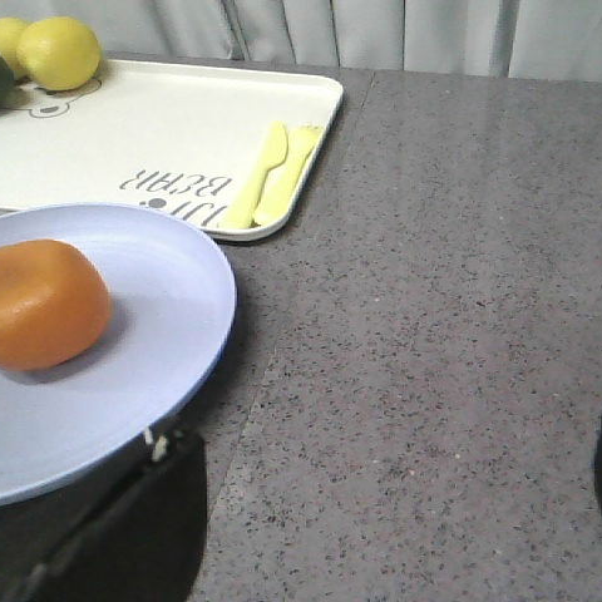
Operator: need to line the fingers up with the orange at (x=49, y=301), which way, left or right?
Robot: Left.
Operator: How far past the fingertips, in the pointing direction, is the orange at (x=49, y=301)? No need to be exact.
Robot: 20 centimeters.
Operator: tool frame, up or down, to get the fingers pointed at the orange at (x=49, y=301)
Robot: Down.
